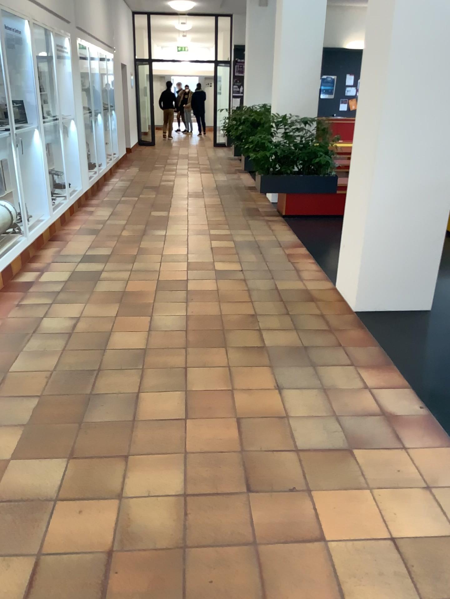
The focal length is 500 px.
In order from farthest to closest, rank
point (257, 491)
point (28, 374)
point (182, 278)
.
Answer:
1. point (182, 278)
2. point (28, 374)
3. point (257, 491)

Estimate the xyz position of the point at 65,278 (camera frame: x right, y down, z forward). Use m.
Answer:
(-1.35, -0.12, 4.23)

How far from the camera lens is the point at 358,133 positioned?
11.2 feet

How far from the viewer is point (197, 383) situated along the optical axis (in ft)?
9.06

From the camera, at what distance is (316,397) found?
265 cm

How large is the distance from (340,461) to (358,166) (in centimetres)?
215

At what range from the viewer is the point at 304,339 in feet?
10.8

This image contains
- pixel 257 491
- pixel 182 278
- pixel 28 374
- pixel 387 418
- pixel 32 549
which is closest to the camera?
pixel 32 549

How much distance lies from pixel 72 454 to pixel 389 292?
99.6 inches

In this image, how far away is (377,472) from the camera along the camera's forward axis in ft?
6.97

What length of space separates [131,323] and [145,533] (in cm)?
182

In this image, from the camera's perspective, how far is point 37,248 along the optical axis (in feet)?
16.0

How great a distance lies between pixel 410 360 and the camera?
3057 millimetres

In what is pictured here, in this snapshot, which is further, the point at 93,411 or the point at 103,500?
the point at 93,411

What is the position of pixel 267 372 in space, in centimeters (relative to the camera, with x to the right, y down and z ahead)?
(25, 46, 289)

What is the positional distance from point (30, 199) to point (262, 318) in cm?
262

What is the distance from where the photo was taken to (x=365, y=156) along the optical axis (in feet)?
11.1

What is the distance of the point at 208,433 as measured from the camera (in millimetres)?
2357

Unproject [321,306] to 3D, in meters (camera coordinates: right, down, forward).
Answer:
(0.74, 0.10, 3.80)

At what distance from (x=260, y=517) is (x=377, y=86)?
2664 mm

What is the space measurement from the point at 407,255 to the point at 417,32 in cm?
144

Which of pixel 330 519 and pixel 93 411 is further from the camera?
pixel 93 411

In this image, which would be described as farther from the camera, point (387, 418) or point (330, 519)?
point (387, 418)
